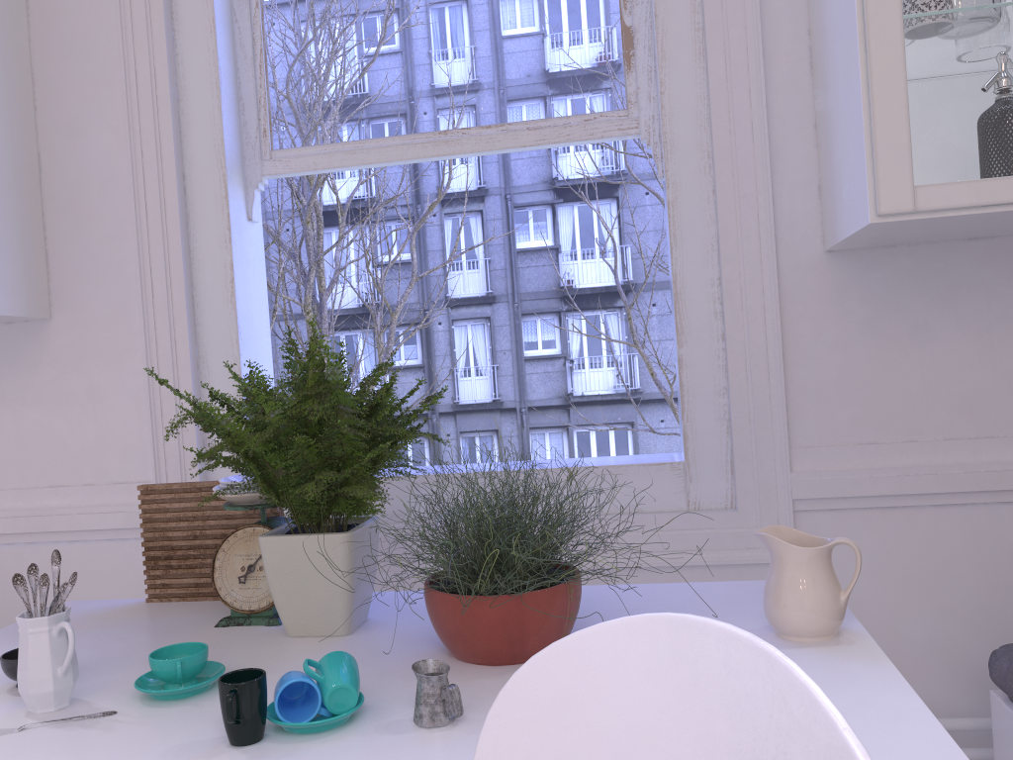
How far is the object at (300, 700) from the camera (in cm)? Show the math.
Edge pixels: (297, 671), (297, 723)
Real size ≈ 6.4 cm
Size in pixels = 723 - 671 = 52 px
Focal length ≈ 880 px
Depth = focal length × real size / size in pixels = 880 × 6.4 / 52 = 108.3 cm
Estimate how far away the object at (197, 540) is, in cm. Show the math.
Edge pixels: (140, 524), (260, 524)
Real size ≈ 23.9 cm
Size in pixels = 260 - 140 = 120 px
Depth = focal length × real size / size in pixels = 880 × 23.9 / 120 = 175.3 cm
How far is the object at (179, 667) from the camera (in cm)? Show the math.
Edge pixels: (138, 690), (220, 663)
Real size ≈ 12.1 cm
Size in pixels = √((220 - 138)² + (690 - 663)²) = 86 px
Depth = focal length × real size / size in pixels = 880 × 12.1 / 86 = 123.8 cm
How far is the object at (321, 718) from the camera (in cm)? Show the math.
Edge pixels: (267, 717), (362, 705)
Real size ≈ 11.9 cm
Size in pixels = √((362 - 267)² + (717 - 705)²) = 96 px
Depth = focal length × real size / size in pixels = 880 × 11.9 / 96 = 109.1 cm
